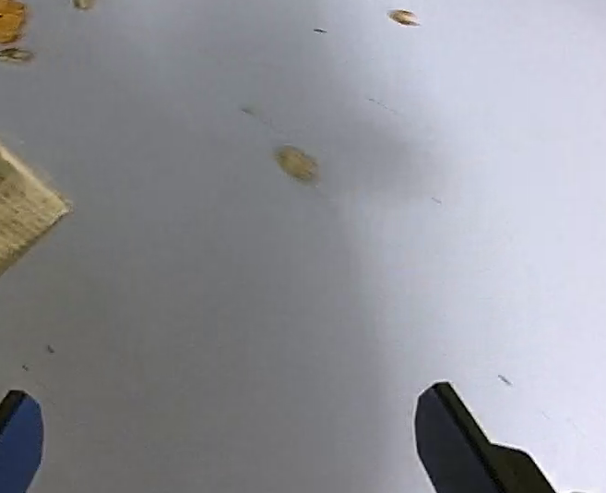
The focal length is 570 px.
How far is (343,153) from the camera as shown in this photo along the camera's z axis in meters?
0.294

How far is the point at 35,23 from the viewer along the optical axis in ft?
1.154

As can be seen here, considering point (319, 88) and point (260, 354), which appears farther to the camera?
point (319, 88)

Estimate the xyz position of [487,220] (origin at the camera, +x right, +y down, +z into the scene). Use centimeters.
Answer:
(9.4, -1.3, 27.6)

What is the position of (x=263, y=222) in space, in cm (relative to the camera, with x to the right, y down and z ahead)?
(-1.9, -1.2, 27.8)

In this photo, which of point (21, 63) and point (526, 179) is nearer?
point (526, 179)

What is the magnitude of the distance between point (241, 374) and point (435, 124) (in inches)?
6.66

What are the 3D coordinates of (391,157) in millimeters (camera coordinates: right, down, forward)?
(47, -46, 293)

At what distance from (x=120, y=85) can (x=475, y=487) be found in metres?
0.304

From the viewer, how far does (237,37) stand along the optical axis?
1.093ft

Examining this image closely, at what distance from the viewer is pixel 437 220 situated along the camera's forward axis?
0.908 ft

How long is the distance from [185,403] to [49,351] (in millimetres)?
74

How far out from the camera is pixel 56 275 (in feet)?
0.882

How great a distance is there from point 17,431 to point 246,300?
0.564 ft

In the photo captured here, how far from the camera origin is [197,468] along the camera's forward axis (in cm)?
22.9

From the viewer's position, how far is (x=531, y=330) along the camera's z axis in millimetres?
252

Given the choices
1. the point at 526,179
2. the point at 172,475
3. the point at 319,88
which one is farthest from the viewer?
the point at 319,88

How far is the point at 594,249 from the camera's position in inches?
10.55

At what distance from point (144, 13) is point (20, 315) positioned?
0.216 m

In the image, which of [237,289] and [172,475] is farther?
[237,289]

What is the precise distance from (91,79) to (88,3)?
0.080 metres

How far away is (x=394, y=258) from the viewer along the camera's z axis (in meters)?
0.269

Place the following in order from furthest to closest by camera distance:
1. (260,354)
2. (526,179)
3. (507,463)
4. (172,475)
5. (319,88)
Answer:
1. (319,88)
2. (526,179)
3. (260,354)
4. (172,475)
5. (507,463)
